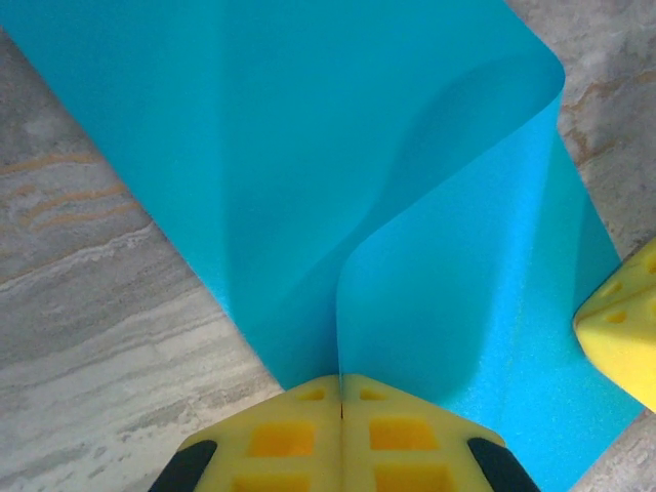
What is the distance between the camera and the surface at [171, 227]? Roughly is fine. Tell me briefly.
Answer:
It's about 83 mm away.
How far away from the viewer does the surface at [580, 174] sit? Roughly is fine. Tell me briefly.
Answer:
112 mm or so.
What distance is the surface at [166, 394] from the camera at? Roughly is fine. Tell me briefly.
Answer:
About 85 mm from the camera.
What distance separates the surface at [446, 262] from the camera? Roughly is fine. Tell me briefly.
Answer:
I'd say 99 mm.
Estimate depth: the surface at [379, 33]. Roughly is fine. Tell me briefly.
Answer:
The camera is 92 mm from the surface at [379, 33].
